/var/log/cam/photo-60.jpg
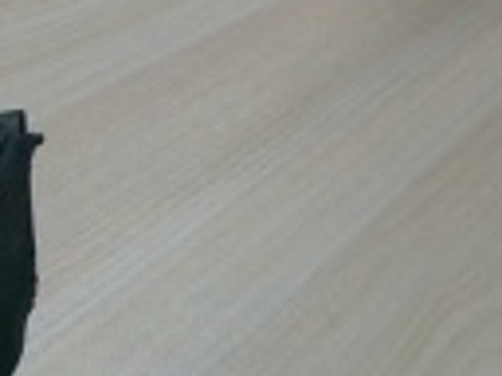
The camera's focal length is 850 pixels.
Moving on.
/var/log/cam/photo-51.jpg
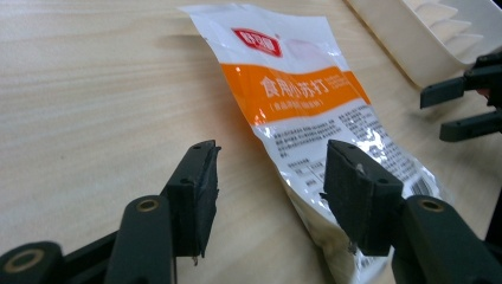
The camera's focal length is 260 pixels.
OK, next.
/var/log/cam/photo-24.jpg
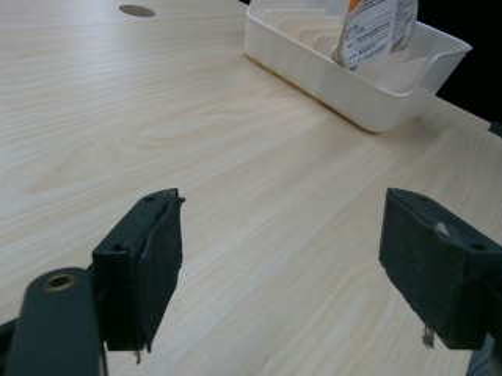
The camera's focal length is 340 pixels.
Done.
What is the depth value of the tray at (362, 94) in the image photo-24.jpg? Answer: 33.5cm
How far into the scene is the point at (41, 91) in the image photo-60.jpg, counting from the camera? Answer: 23.7cm
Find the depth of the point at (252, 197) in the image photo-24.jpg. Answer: 24.3cm
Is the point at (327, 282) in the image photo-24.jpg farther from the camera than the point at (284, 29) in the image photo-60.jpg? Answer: No
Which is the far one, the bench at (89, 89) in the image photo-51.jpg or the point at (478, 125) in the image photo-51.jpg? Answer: The point at (478, 125) in the image photo-51.jpg
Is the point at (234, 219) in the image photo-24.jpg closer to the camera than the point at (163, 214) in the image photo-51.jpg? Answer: No
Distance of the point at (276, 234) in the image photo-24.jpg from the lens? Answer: 22.3cm
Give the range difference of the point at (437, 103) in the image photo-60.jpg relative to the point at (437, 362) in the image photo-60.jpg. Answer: 7.3cm
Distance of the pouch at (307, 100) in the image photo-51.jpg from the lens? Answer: 17.5cm
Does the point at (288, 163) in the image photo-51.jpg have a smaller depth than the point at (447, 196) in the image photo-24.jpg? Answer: Yes
